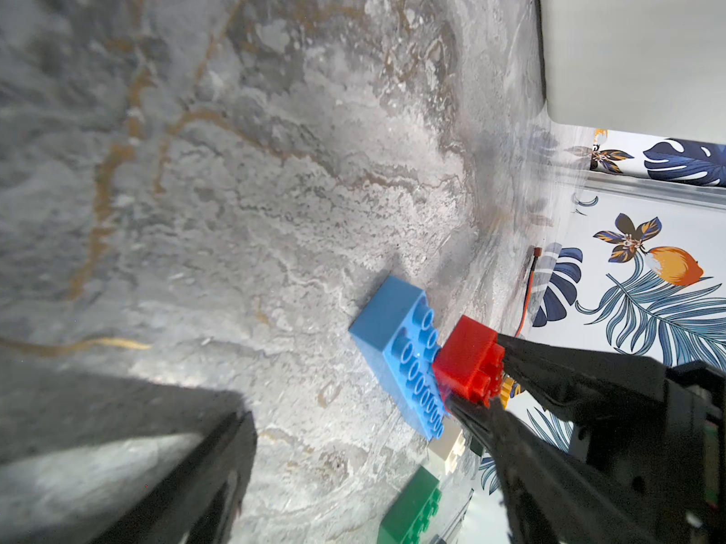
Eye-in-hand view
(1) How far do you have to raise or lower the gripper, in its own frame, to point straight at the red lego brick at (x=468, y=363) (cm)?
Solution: Move 3.4 cm down.
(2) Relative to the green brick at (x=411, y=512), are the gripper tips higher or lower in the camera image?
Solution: In the camera image, the gripper tips appear higher than the green brick at (x=411, y=512).
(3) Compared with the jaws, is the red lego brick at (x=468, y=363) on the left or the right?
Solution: The answer is right.
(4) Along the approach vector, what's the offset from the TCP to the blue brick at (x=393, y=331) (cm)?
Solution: Approx. 3.4 cm.
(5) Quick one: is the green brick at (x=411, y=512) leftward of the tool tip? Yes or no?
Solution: No.
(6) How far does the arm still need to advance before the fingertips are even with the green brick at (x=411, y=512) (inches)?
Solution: 2.7 in from the fingertips.
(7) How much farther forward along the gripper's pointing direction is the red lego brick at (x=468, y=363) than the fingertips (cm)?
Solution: 6.0 cm.
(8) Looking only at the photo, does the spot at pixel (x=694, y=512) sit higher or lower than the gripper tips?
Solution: In the photo, the spot at pixel (x=694, y=512) appears lower than the gripper tips.
